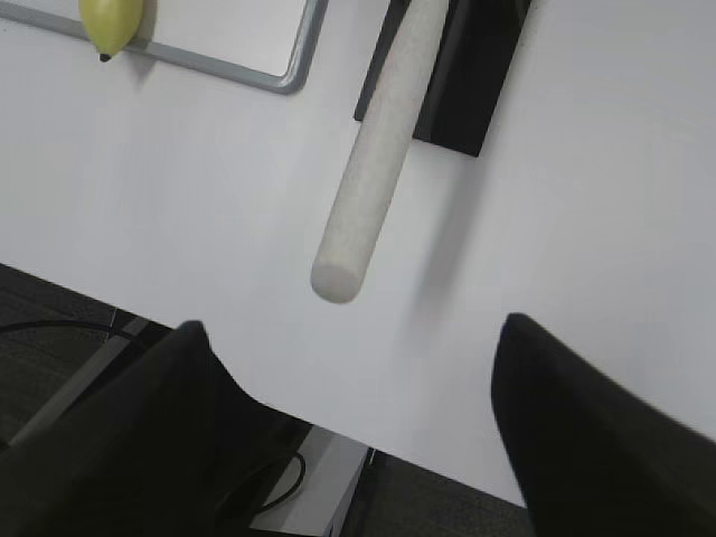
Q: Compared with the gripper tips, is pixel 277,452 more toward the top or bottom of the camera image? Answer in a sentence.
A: Pixel 277,452 is closer to the bottom edge than the gripper tips.
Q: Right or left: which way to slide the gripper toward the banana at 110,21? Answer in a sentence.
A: To grasp the banana at 110,21, the jaws have to slide left.
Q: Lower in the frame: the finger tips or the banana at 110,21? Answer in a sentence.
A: The finger tips are lower in the frame.
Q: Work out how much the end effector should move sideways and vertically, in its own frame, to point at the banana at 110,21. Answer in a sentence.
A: Aligning the claw with the banana at 110,21 in the gripper's own frame takes 13.4 centimeters to the left and 6.0 centimeters up.
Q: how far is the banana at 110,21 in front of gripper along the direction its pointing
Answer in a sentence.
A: The remaining forward travel before the fingers are even with the banana at 110,21 is 24.5 centimeters.
